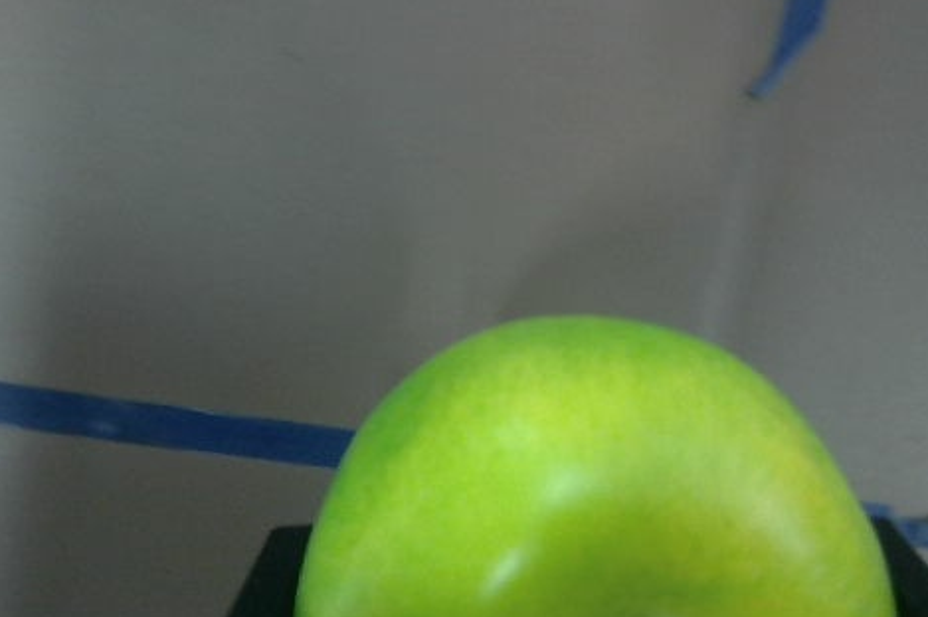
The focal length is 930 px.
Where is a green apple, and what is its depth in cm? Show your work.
Pixel: (584, 503)
Opposite edges: (325, 503), (857, 503)
Size in the image = 857 − 325 = 532 px
Real size ≈ 8.1 cm
Distance = focal length × real size / size in the image = 930 × 8.1 / 532 = 14.2 cm
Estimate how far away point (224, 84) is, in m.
0.198
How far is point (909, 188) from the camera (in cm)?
22.2
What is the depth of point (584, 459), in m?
0.132
